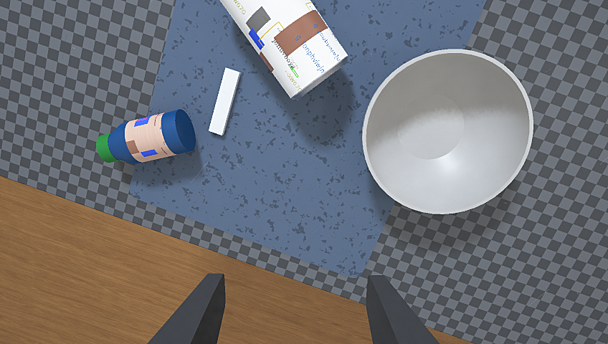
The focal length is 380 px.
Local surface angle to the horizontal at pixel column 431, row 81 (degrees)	39
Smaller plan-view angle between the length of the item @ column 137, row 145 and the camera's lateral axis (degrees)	13
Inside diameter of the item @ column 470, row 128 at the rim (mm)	141
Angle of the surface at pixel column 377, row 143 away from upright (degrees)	41
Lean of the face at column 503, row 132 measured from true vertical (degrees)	32
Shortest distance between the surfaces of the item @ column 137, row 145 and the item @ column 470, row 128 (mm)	175
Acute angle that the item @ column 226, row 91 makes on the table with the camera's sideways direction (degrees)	71
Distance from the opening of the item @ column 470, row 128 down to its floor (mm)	57
